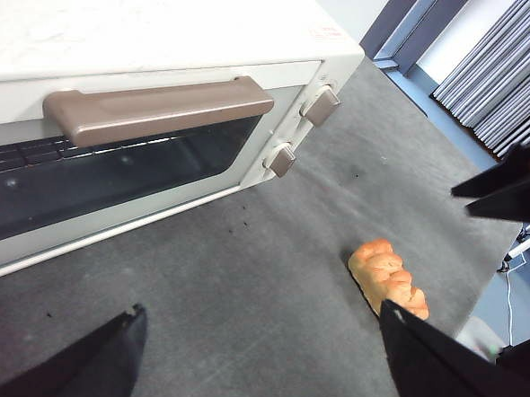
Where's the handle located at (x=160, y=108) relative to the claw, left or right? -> Left
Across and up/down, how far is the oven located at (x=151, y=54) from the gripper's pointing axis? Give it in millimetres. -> Left: 61 mm, up: 75 mm
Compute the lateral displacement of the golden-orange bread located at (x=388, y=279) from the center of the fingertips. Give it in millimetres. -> Right: 138 mm
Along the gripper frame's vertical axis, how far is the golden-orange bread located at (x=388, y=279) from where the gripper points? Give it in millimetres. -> Down: 158 mm
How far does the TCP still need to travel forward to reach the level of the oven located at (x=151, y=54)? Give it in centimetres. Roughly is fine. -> 13 cm
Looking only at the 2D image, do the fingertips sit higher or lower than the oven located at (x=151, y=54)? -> Lower
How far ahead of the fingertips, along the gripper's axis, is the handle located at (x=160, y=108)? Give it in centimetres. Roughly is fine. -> 12 cm
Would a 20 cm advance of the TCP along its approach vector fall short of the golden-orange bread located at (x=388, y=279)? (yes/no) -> Yes
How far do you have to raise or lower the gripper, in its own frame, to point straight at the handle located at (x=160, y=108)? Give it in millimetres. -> Up: 49 mm
